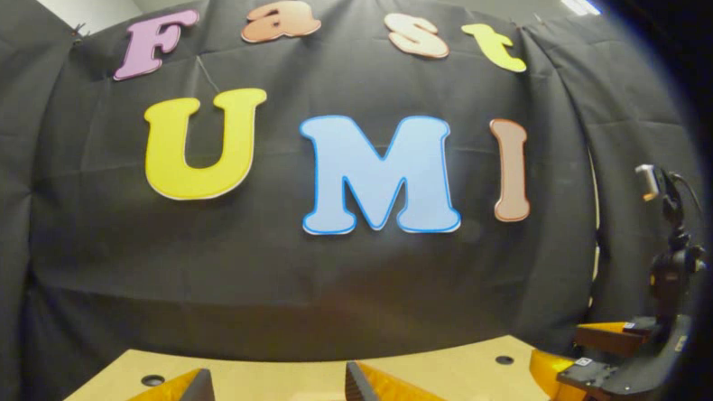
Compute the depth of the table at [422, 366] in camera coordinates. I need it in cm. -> 61.6 cm
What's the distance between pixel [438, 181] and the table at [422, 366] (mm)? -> 534 mm
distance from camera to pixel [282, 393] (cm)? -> 46.5 cm
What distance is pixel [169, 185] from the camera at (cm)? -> 64.5 cm
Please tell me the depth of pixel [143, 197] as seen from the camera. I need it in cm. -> 61.5 cm
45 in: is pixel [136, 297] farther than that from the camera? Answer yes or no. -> no
